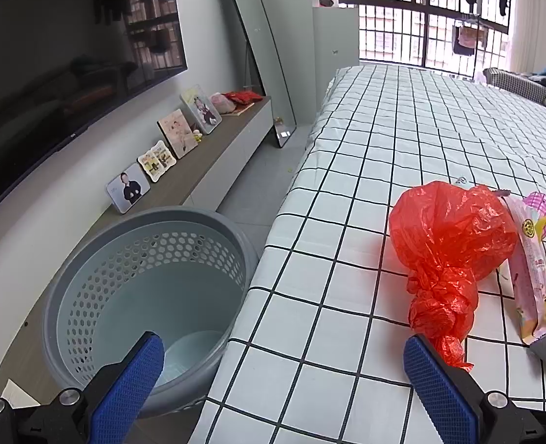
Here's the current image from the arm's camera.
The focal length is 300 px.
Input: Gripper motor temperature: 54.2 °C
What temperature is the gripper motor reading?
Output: The gripper motor is reading 54.2 °C.
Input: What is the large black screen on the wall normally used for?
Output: Watching TV or videos
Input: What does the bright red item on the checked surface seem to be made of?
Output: Thin plastic
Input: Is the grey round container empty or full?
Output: The grey round container looks empty.
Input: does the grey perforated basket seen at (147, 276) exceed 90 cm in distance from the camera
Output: No
